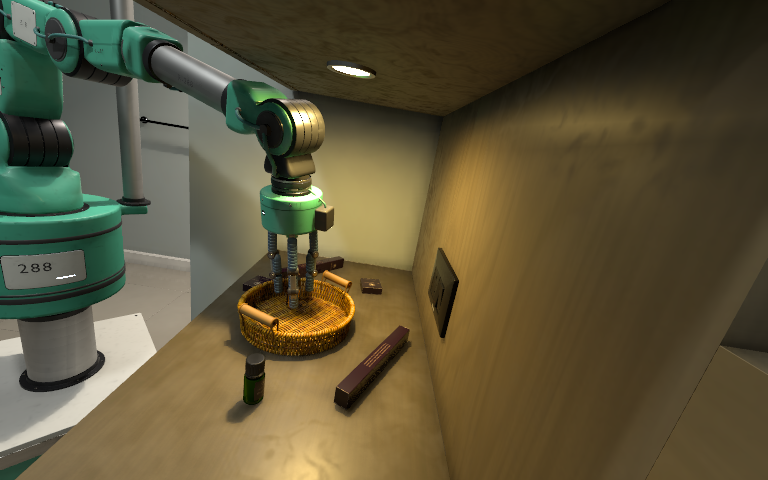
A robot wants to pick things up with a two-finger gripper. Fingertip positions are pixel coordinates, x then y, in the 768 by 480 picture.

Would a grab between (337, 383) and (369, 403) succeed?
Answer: No

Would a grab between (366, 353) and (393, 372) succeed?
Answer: Yes

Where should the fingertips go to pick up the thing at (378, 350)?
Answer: [[363, 356], [393, 371]]

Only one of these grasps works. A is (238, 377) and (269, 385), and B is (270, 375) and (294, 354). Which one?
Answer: A

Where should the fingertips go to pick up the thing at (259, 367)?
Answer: [[234, 382], [273, 378]]

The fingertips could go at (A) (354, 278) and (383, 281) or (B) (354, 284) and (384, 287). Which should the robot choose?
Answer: B

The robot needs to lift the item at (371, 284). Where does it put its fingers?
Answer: [[356, 287], [383, 289]]

